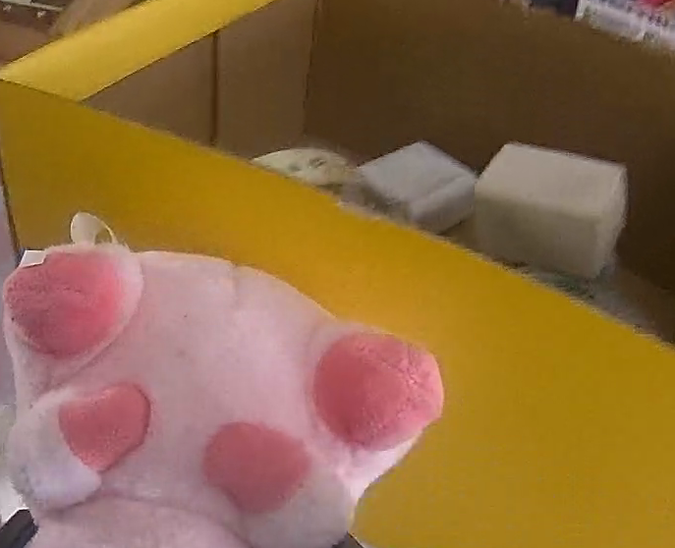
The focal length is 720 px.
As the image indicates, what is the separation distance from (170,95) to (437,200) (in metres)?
0.129

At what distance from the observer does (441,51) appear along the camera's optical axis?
347 mm

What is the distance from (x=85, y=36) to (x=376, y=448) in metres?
0.166

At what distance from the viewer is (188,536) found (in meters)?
0.104

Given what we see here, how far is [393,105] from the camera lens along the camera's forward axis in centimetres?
37.6

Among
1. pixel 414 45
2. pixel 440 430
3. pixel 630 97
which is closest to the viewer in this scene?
pixel 440 430

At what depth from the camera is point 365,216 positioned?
155mm

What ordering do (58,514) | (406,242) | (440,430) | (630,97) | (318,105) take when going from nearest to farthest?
(58,514), (406,242), (440,430), (630,97), (318,105)

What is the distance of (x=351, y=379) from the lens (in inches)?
4.61

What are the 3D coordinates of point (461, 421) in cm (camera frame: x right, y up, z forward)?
(3.1, -3.5, 17.3)

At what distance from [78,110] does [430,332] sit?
0.103 metres

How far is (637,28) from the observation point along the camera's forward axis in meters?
0.463

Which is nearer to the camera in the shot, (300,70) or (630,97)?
(630,97)

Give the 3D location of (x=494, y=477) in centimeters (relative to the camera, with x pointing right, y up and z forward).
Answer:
(4.1, -5.0, 17.8)

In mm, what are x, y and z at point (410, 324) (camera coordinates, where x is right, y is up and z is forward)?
(16, -11, 164)

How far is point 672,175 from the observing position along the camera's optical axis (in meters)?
0.321

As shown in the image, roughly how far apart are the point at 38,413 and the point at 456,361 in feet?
0.303

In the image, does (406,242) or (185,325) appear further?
(406,242)

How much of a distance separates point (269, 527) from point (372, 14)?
0.298 m

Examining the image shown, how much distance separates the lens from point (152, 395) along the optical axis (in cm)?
11.2

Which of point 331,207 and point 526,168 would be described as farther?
point 526,168

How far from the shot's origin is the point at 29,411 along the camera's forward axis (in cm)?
11.0

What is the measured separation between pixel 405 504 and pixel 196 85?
0.180 meters
